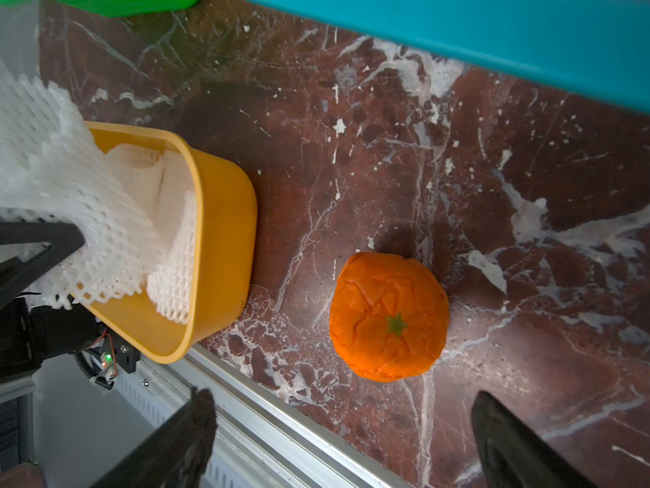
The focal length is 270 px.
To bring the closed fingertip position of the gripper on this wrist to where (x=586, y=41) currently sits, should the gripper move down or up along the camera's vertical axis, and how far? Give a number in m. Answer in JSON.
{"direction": "up", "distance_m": 0.089}

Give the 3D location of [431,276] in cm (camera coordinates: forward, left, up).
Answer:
(14.7, -5.8, -1.6)

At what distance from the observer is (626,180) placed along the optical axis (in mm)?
121

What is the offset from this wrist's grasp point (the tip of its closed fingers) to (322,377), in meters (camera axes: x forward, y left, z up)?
(0.125, 0.007, -0.048)

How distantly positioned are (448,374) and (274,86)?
23.7 cm

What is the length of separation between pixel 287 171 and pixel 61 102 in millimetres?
133

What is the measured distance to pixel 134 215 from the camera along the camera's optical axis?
0.204m

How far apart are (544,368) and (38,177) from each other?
0.296 meters

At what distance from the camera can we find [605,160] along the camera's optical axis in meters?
0.125

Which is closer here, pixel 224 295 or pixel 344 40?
pixel 344 40

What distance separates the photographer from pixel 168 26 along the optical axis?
0.294 metres

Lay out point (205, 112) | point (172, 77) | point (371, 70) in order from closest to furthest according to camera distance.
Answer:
point (371, 70)
point (205, 112)
point (172, 77)

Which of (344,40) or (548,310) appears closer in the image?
(548,310)

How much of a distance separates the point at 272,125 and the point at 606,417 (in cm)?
27.2

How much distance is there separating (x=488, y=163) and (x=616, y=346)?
10.6 centimetres

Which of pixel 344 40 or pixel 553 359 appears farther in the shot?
pixel 344 40

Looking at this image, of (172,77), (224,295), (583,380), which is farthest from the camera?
(172,77)

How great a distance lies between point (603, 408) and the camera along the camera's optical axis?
13.0 centimetres

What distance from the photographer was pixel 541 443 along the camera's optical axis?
67mm

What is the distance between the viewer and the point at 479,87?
15.1 centimetres

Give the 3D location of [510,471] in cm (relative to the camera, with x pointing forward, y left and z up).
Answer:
(7.5, -5.3, -6.0)

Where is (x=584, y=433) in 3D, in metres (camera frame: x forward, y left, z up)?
(0.135, -0.136, -0.092)

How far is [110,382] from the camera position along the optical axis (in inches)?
15.67

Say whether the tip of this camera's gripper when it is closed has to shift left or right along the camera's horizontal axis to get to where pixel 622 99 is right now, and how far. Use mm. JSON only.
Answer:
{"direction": "right", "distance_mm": 53}

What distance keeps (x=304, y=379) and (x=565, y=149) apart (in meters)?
0.226

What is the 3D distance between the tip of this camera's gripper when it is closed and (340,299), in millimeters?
53

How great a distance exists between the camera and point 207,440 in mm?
92
